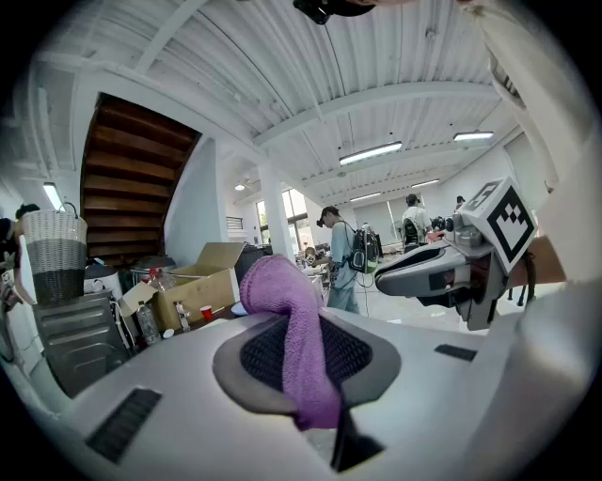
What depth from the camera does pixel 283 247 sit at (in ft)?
6.56

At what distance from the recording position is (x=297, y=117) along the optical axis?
149.8 centimetres

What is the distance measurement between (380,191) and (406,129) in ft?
7.97

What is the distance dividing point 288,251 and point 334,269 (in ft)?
2.83

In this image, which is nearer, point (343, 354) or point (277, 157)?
point (343, 354)

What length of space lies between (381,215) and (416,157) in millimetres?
2095

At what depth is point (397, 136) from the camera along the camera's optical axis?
6.805 feet

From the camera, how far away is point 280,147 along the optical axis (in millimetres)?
2177

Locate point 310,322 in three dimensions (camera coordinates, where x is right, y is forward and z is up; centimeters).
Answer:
(0.6, 8.9, -5.5)

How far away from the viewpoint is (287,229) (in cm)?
212.8

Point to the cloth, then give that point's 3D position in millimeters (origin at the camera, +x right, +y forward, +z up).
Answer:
[293,324], at (-6, 87, -55)

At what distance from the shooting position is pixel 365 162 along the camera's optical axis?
3.01 m

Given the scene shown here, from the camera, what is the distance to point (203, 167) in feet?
4.66

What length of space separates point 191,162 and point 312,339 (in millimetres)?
2459

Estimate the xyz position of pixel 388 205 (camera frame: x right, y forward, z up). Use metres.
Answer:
(2.843, 4.170, 1.216)

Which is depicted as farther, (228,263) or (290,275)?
(228,263)

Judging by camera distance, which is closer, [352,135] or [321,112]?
[321,112]

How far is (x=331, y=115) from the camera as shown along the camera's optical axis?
1.38 m
